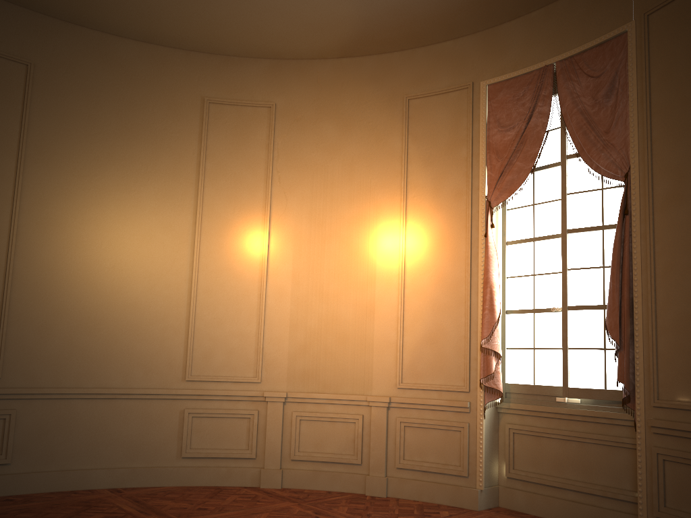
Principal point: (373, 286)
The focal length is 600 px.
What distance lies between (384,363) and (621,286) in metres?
2.23

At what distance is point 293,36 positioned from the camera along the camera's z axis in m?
5.71

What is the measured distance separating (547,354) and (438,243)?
139 centimetres

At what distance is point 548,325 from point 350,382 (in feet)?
6.22

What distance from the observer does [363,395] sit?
5.59 metres

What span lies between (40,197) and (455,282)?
149 inches

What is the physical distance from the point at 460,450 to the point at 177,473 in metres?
2.62

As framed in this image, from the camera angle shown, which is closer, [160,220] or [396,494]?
[396,494]

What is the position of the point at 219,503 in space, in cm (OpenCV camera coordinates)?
(-127, 180, 496)

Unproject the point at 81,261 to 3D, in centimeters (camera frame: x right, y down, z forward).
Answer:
(-266, -23, 548)

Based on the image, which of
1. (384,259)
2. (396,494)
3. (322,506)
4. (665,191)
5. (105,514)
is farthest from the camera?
(384,259)

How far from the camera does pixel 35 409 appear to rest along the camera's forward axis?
17.0ft

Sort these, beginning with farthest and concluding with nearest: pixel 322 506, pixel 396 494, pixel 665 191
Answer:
pixel 396 494
pixel 322 506
pixel 665 191

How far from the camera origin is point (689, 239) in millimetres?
3869

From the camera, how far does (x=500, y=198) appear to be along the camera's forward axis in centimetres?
522

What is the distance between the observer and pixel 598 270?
465cm

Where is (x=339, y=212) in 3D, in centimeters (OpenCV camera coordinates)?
(-33, -73, 589)

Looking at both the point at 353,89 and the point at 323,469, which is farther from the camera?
the point at 353,89

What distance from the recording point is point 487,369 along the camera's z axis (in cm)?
502

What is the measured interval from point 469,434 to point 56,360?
3.68 m

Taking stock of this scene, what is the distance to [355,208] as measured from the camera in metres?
5.86

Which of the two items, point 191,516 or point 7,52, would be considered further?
point 7,52

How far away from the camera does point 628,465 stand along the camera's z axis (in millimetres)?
4385
